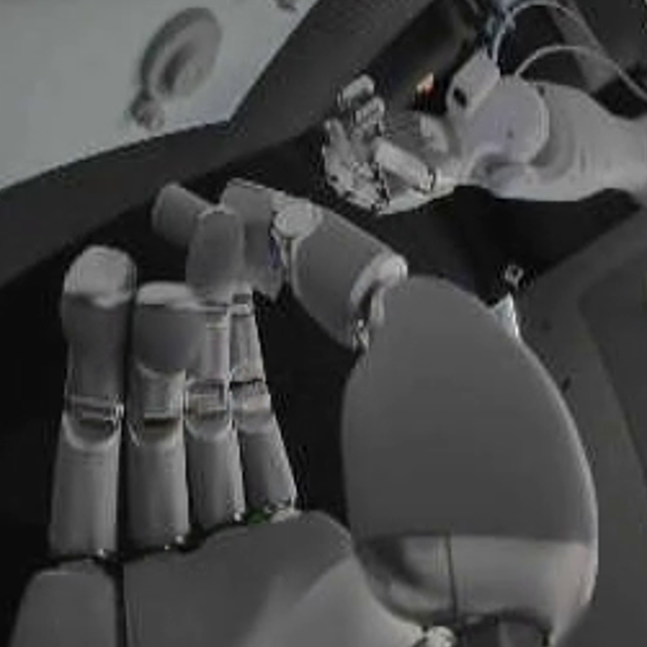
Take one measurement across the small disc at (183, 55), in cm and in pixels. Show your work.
Physical size: about 6.0 cm
Opposite edges: (146, 92), (218, 21)
Apparent size = sqrt((218 - 146)^2 + (92 - 21)^2) = 101 px
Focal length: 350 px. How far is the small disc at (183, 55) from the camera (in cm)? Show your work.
Distance from the camera = focal length * physical size / apparent size = 350 * 6.0 / 101 = 20.8 cm
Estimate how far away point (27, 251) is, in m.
0.228
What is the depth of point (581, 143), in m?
0.286
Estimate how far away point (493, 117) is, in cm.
30.6
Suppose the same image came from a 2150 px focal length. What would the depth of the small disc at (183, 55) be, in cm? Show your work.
Distance from the camera = focal length * physical size / apparent size = 2150 * 6.0 / 101 = 127.7 cm
